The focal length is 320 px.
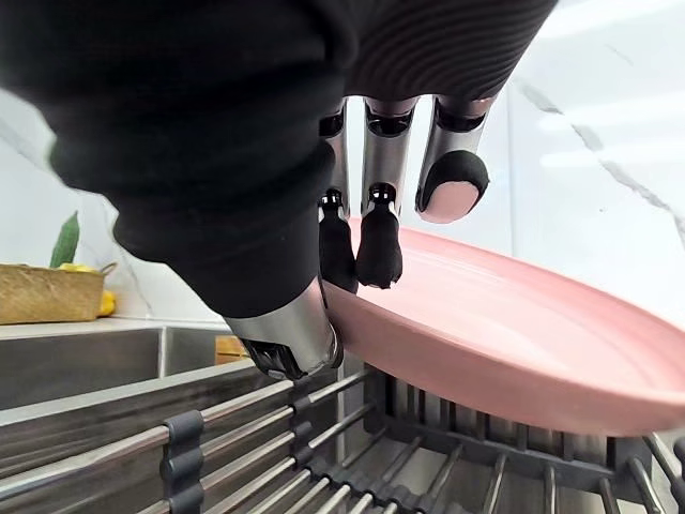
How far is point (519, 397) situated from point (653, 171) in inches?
16.49

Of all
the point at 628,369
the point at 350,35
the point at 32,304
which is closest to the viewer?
the point at 350,35

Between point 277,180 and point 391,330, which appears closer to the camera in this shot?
point 277,180

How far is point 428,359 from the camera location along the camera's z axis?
106 mm

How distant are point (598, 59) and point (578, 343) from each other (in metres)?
0.399

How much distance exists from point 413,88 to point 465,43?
0.018 metres

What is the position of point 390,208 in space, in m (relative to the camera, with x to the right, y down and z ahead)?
(0.023, -0.024, 0.133)

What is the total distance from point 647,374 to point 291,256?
0.220 metres

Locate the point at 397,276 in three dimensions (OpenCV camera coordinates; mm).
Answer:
(27, 4, 140)

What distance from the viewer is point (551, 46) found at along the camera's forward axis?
0.426m

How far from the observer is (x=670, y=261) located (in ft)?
1.099

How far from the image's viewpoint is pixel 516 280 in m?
0.256

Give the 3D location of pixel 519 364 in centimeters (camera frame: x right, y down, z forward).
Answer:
(5.4, 2.8, 9.4)

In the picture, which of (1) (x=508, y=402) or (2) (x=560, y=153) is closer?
(1) (x=508, y=402)

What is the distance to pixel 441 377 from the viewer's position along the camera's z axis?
0.107m

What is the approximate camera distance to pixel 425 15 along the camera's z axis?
5.6 centimetres

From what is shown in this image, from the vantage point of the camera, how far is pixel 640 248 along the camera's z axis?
350 mm

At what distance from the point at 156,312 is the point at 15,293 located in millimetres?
240

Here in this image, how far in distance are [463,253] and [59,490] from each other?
29.2 cm

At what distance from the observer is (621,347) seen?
0.649 feet

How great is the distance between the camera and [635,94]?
1.225 feet

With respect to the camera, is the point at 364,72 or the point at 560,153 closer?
the point at 364,72

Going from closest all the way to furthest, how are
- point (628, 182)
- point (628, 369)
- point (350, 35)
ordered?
point (350, 35) < point (628, 369) < point (628, 182)
